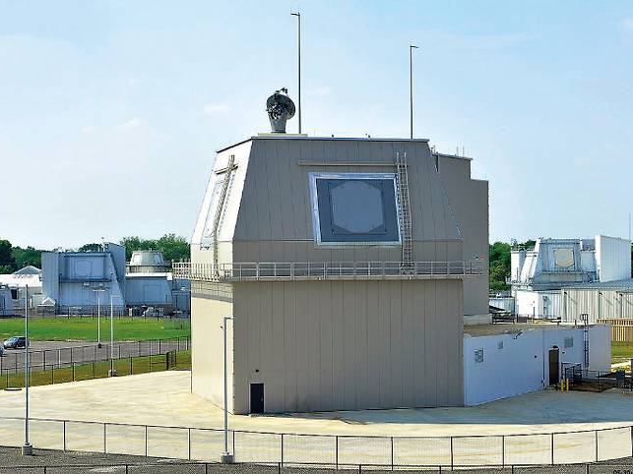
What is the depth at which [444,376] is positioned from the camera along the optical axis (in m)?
56.2

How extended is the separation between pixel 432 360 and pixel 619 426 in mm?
11064

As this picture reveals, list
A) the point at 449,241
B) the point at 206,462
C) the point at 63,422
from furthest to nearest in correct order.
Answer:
the point at 449,241 > the point at 63,422 > the point at 206,462

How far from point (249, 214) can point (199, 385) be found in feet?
42.6

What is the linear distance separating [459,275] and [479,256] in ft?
51.1

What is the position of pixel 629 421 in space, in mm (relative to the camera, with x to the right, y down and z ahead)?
(16294, 9607, 51056)

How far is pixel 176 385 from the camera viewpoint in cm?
6649

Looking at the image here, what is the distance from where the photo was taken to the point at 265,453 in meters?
42.5

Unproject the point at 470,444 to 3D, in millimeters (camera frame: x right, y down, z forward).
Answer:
(6990, 9432, 44636)

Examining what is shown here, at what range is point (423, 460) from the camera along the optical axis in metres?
41.6

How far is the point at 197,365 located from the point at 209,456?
19787 millimetres

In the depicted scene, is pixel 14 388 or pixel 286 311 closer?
pixel 286 311

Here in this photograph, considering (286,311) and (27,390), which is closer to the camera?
(27,390)

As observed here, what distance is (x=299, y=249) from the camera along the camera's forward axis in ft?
178

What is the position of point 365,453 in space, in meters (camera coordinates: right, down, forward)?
(2.14, 9.42, 42.57)

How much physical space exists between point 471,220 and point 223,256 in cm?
2219

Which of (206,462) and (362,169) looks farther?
(362,169)

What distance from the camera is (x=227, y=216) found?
55774mm

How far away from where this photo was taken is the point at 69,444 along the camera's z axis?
45.5 metres

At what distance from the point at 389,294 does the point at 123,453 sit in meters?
18.9

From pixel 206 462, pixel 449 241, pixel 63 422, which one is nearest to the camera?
pixel 206 462

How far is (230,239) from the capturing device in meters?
53.8

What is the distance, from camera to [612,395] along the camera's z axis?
60152 millimetres
